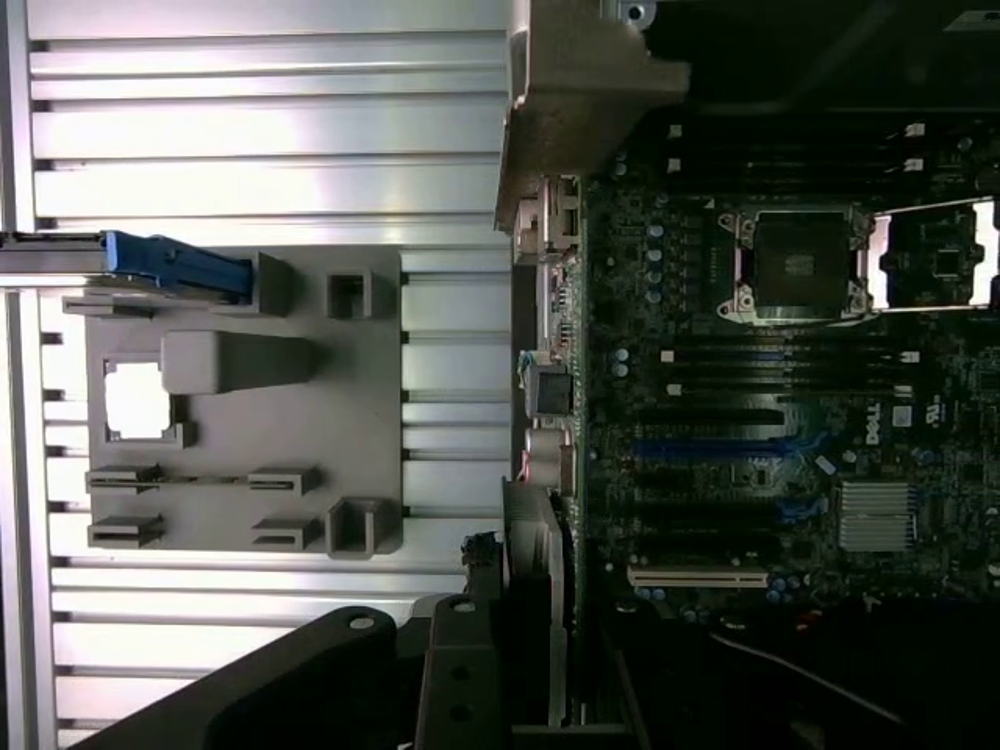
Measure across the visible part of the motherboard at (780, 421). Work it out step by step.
True size ~ 28.9 cm
Edges: (767, 146), (790, 605)
Apparent size = sqrt((790 - 767)**2 + (605 - 146)**2) = 460 px
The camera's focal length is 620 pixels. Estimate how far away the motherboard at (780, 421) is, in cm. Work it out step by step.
Distance = focal length * true size / apparent size = 620 * 28.9 / 460 = 39.0 cm
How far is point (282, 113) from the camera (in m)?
0.413
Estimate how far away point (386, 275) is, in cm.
41.1
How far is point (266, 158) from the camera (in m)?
0.416
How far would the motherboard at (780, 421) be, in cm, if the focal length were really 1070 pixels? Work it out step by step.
Distance = focal length * true size / apparent size = 1070 * 28.9 / 460 = 67.2 cm
